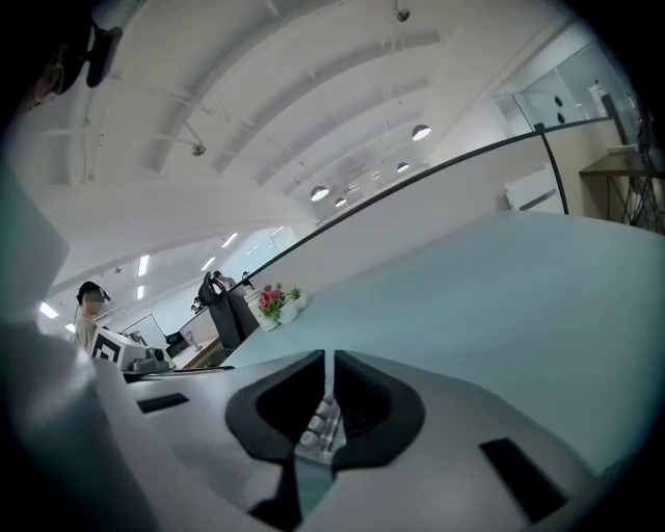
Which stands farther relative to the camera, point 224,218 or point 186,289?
point 186,289

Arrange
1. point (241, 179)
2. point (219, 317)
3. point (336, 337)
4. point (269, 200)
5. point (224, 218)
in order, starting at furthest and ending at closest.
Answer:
point (269, 200)
point (241, 179)
point (224, 218)
point (219, 317)
point (336, 337)

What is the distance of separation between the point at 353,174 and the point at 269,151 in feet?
12.364

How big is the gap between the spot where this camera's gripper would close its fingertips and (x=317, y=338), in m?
0.297

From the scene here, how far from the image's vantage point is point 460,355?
151 mm

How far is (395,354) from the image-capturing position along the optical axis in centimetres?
21.7

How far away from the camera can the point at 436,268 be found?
14.64 inches

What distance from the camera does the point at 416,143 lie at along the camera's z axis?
4.547m

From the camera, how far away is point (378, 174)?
5627 mm

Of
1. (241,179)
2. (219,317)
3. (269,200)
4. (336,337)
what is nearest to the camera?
(336,337)

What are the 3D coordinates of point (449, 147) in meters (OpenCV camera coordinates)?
(3.498, -3.689, 3.296)

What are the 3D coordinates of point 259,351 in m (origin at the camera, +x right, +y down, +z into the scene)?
(-0.238, 0.266, 0.452)

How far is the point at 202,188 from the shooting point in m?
2.357

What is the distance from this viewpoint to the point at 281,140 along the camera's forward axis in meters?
2.904

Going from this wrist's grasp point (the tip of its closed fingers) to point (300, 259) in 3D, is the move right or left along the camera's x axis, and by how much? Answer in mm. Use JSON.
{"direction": "left", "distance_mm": 138}

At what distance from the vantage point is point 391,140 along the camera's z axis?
4394 millimetres

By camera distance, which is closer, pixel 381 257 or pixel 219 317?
pixel 381 257

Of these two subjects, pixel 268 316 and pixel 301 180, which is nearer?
pixel 268 316

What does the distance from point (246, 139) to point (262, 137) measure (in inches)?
13.26

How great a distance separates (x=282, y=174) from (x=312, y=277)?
4545mm

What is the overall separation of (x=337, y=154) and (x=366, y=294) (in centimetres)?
536.3

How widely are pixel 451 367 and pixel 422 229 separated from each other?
20.48 inches

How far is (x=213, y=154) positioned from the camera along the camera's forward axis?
220.0cm

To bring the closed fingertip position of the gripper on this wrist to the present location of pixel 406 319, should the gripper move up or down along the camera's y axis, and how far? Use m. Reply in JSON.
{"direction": "down", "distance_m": 0.041}

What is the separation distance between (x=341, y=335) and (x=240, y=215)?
3863mm

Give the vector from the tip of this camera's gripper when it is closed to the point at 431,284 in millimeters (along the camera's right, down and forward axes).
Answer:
(238, -21, 221)

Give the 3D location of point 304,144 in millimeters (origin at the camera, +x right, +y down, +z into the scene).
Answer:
(-690, -3192, 3331)
